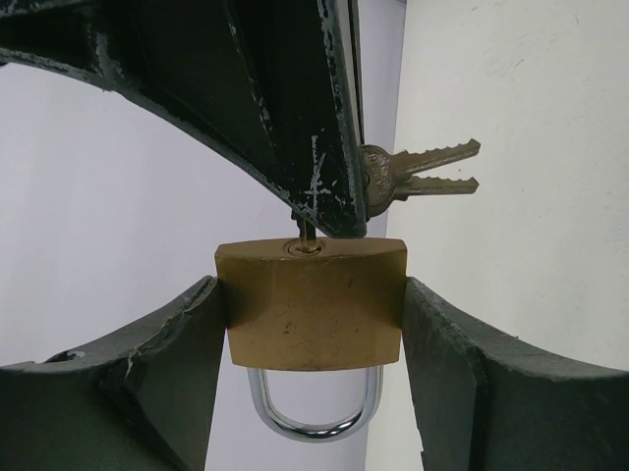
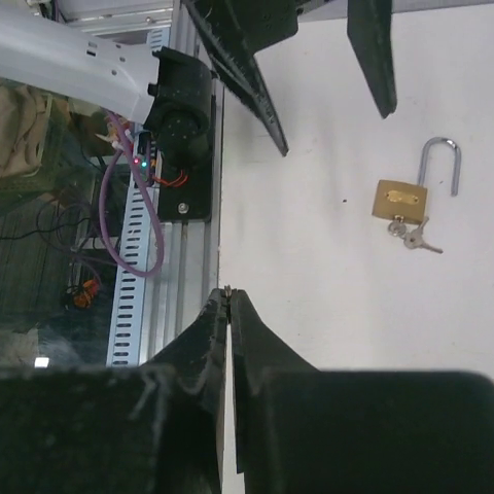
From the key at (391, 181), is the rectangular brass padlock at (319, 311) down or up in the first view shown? Down.
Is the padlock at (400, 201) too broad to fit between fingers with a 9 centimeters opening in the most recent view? No.
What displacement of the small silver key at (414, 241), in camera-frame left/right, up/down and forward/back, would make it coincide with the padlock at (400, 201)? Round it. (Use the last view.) Left by 1 centimeter, then up by 5 centimeters, then forward by 0 centimeters.
